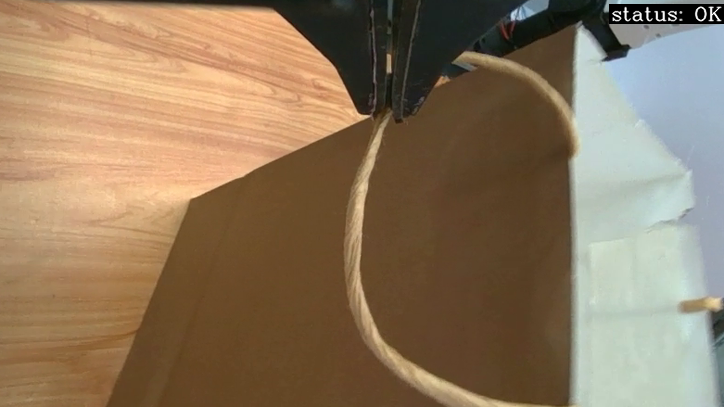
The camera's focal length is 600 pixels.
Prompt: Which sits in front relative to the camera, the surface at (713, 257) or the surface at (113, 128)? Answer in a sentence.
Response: The surface at (113, 128) is closer to the camera.

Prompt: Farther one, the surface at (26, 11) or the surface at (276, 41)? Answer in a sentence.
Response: I think the surface at (276, 41).

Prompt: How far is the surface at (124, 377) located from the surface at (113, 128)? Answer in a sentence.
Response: It's about 0.145 m.

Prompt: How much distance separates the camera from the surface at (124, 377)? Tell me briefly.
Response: About 0.330 m from the camera.

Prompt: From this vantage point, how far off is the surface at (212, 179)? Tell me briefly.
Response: 0.407 m, roughly.

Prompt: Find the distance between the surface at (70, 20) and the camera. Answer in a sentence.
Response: It's roughly 0.360 m from the lens.

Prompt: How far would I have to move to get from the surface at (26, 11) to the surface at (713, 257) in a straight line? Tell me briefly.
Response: approx 0.906 m

